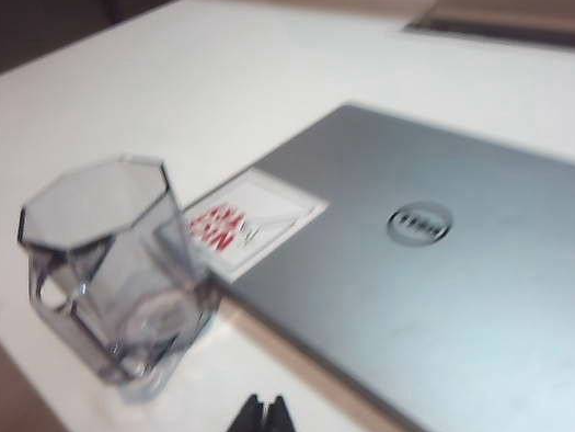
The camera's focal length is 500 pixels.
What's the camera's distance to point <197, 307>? Around 0.305 metres
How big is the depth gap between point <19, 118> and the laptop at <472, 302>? Around 0.390 metres
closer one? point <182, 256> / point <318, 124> Point <182, 256>
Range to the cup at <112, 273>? Around 0.247 metres
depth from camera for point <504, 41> Around 0.561 metres
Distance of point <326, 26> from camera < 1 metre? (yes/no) Yes
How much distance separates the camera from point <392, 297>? Around 0.279 metres
